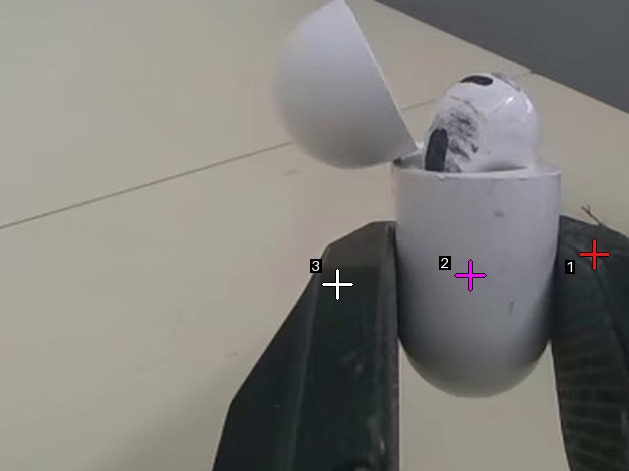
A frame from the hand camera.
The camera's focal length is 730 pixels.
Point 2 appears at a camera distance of 8.0 cm.
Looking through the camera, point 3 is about 7.7 cm away.
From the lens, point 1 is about 7.7 cm away.
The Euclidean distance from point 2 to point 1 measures 1.4 cm.
